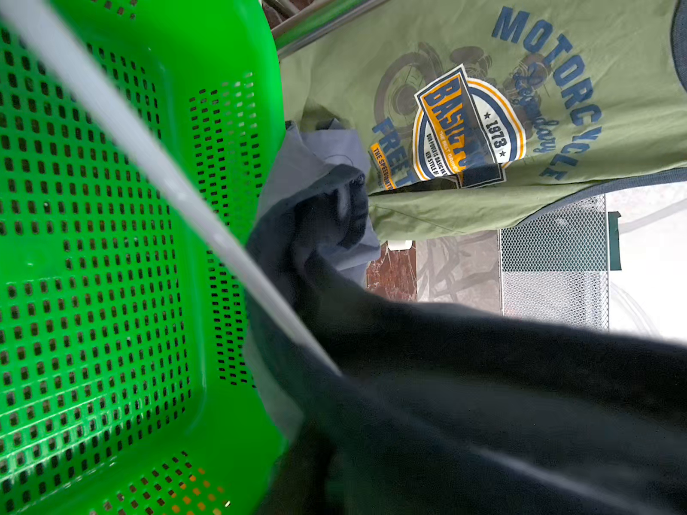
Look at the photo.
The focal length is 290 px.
How do the spot at pixel 322,430 and the spot at pixel 140,382 compare, which is closer to the camera?
Answer:
the spot at pixel 322,430
depth of the spot at pixel 455,32
Answer:
approximately 12 inches
Depth estimate for the spot at pixel 634,172, please.
Answer:
approximately 12 inches
